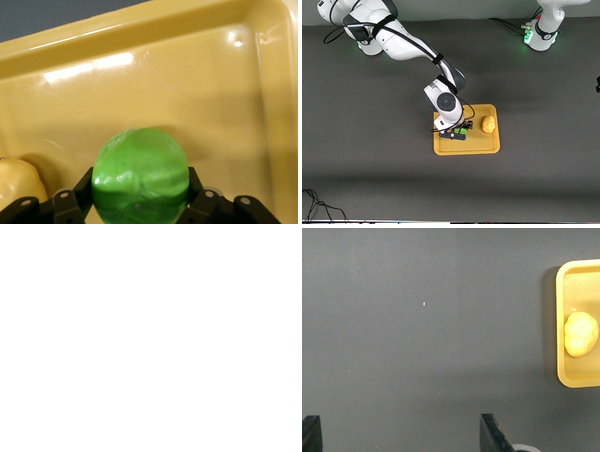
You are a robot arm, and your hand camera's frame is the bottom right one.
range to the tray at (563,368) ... 570 mm
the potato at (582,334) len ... 90 mm
